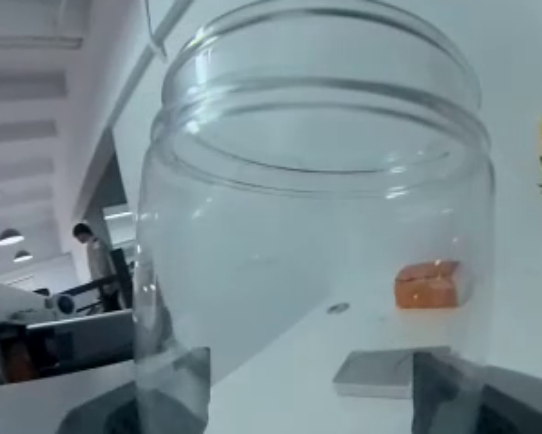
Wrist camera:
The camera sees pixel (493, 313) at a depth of 40.7 centimeters.
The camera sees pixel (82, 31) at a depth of 217.3 centimeters.
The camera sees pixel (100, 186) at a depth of 304.3 centimeters.
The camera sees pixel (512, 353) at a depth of 32.5 centimeters.
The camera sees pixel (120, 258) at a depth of 290.6 centimeters.
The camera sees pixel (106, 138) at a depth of 214.1 centimeters.
